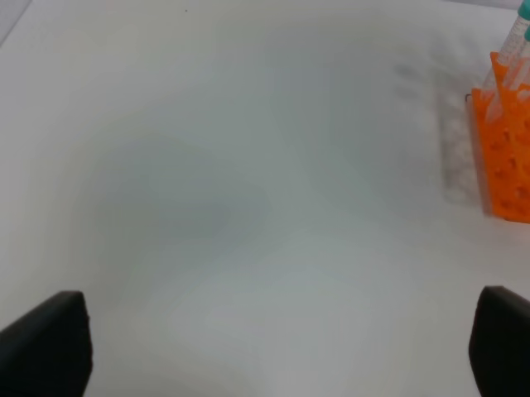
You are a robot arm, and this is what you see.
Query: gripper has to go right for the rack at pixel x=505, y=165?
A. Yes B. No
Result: A. Yes
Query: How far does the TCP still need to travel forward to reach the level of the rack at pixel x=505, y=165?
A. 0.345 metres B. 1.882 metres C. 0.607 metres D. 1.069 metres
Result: A. 0.345 metres
